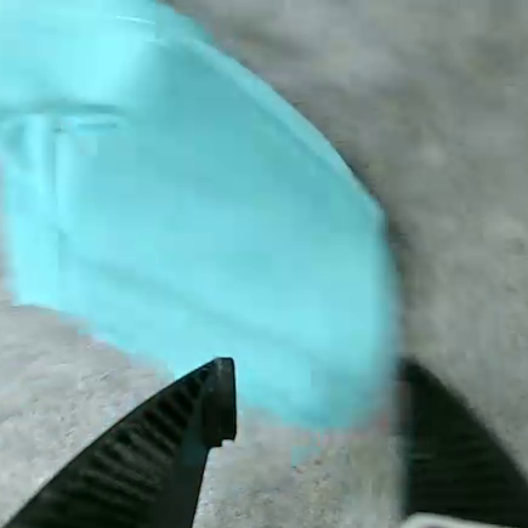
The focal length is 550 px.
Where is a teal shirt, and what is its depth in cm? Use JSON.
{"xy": [188, 243], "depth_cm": 22.8}
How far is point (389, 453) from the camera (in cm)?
26.0
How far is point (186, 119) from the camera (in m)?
0.217
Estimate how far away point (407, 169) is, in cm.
23.1
